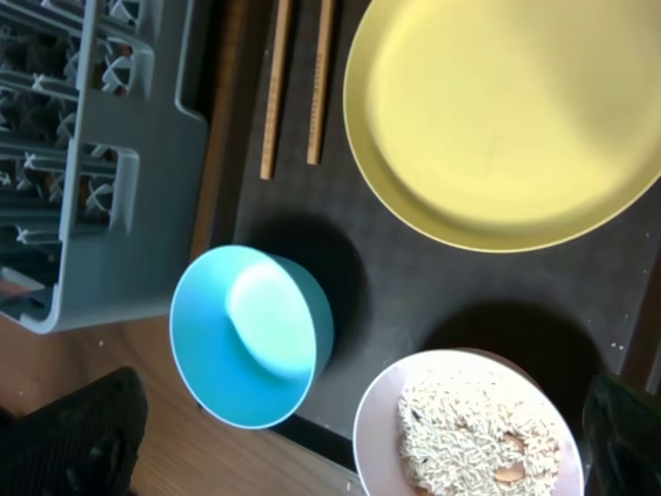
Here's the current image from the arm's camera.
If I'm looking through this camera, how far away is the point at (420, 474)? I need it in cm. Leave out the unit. 27.4
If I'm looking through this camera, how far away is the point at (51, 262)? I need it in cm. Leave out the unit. 42.7
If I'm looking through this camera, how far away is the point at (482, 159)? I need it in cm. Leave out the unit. 26.0
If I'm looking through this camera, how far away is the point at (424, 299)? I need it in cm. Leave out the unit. 28.4
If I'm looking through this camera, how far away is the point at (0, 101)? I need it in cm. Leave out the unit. 45.9
